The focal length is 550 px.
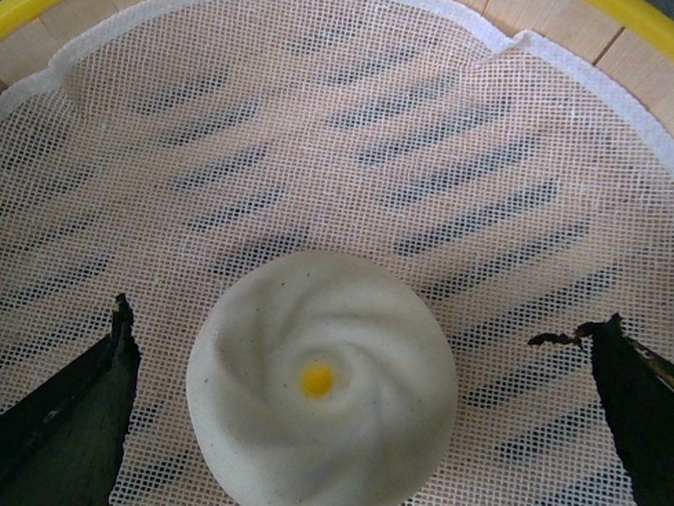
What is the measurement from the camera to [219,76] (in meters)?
0.152

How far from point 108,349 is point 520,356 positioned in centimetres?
9.5

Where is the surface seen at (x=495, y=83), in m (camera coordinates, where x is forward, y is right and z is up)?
(0.152, 0.044, 0.047)

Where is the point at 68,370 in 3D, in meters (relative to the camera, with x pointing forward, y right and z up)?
(0.082, -0.041, -0.018)

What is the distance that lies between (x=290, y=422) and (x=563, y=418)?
0.070m

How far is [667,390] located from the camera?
83mm

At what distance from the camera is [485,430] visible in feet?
0.430

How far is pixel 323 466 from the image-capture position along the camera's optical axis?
0.096 m

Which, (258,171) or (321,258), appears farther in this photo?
(258,171)

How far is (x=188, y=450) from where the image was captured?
0.415 feet

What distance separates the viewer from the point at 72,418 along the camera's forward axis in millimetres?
75

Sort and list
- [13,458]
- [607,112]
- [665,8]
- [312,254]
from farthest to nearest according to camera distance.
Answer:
[665,8] → [607,112] → [312,254] → [13,458]

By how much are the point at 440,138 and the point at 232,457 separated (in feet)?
0.319

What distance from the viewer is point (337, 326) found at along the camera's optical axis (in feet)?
0.335

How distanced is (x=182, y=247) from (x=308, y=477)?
70 mm

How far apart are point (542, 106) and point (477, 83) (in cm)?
1.9

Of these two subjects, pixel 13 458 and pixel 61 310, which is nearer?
pixel 13 458

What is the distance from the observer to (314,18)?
0.491 feet

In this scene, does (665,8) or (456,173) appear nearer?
(456,173)

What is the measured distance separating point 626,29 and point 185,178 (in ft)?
0.371

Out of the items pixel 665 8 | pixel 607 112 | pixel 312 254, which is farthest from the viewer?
pixel 665 8

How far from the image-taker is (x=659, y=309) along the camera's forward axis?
5.40 inches

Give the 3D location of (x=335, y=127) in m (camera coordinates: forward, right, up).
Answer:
(0.151, 0.000, 0.035)
